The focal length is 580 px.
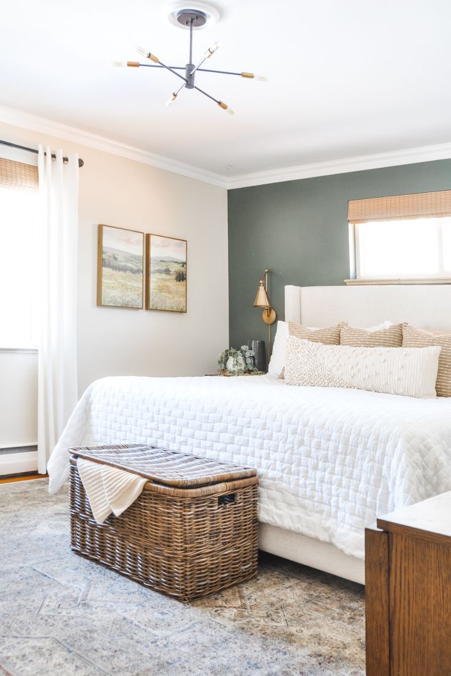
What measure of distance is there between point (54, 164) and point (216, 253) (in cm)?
183

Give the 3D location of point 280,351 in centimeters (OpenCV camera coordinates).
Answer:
(38, 10, 408)

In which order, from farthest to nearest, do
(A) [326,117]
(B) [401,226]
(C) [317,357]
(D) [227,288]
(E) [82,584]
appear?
(D) [227,288]
(B) [401,226]
(A) [326,117]
(C) [317,357]
(E) [82,584]

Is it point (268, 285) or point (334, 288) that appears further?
point (268, 285)

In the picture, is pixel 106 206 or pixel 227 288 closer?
pixel 106 206

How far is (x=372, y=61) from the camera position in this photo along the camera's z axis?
3.23m

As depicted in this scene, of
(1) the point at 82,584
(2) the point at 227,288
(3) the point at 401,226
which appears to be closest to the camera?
(1) the point at 82,584

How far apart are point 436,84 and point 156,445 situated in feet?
8.87

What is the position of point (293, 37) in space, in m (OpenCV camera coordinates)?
(0.35, -1.54, 2.98)

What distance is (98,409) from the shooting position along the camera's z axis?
317 cm

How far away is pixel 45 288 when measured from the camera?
13.4 feet

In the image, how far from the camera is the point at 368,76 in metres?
3.41

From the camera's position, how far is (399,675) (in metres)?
1.07

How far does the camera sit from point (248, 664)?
5.39ft

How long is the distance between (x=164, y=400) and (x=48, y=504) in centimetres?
113

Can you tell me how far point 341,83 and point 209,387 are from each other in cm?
204

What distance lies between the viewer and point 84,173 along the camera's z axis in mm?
4438

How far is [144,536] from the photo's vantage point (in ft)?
7.18

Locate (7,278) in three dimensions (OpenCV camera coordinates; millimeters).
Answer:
(-1549, -425, 4137)

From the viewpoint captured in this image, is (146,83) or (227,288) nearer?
(146,83)

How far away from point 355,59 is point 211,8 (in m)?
0.93

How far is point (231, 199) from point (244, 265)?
2.20 ft

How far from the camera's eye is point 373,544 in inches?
43.8
